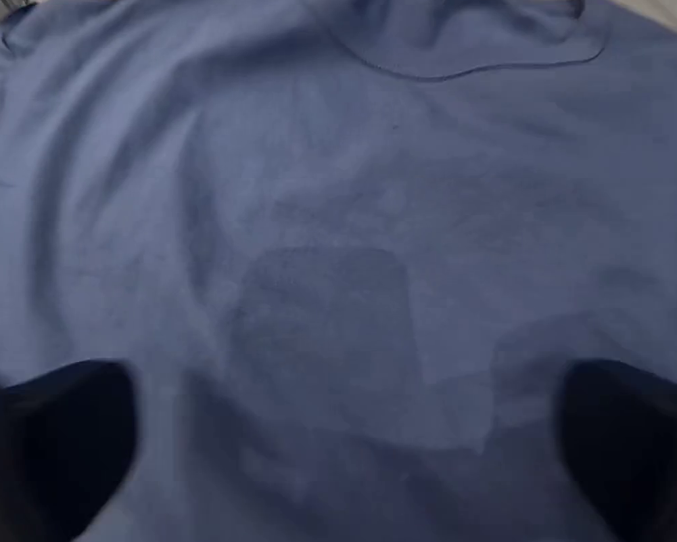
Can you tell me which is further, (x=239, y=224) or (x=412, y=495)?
(x=239, y=224)

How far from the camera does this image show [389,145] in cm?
14.5

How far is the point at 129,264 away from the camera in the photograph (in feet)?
0.445

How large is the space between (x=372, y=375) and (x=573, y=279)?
0.243 ft

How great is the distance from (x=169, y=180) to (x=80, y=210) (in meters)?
0.049

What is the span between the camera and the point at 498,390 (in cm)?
10.7

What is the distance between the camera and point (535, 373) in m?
0.107

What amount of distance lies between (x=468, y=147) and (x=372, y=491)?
0.127 meters

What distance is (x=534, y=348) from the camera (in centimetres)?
10.9

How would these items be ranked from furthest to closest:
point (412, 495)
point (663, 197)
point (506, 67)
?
point (506, 67)
point (663, 197)
point (412, 495)

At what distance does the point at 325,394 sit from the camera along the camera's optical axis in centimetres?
11.4

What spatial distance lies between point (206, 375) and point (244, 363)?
1.3 centimetres

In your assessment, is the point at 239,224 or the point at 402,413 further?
the point at 239,224

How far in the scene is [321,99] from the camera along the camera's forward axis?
157mm

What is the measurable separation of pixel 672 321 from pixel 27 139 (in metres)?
0.329

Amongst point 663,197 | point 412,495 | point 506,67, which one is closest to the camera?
point 412,495

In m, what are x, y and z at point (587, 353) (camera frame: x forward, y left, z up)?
(0.106, -0.078, -0.030)

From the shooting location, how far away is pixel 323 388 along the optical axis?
115mm

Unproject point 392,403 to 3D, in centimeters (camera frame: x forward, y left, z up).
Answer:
(11.1, -1.5, -4.0)

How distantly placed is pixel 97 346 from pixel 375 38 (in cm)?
18.2

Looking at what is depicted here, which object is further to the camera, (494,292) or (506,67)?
(506,67)

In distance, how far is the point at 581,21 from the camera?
0.500ft

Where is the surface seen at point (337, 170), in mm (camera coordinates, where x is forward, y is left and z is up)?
(139, 0, 37)
